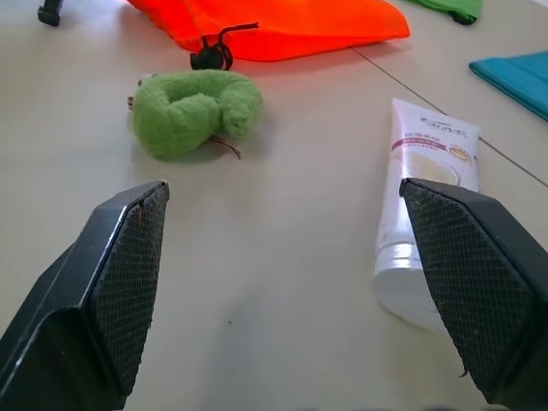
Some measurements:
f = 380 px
Based on the photo, the length of the green fuzzy ball @ 182,108 is estimated at seven centimetres.
The camera's distance to the orange pouch @ 306,14 comes out to thirty centimetres.
The white tube @ 433,144 and the green fuzzy ball @ 182,108 sit about fifteen centimetres from each other.
For the green fuzzy ball @ 182,108, the width is four centimetres.
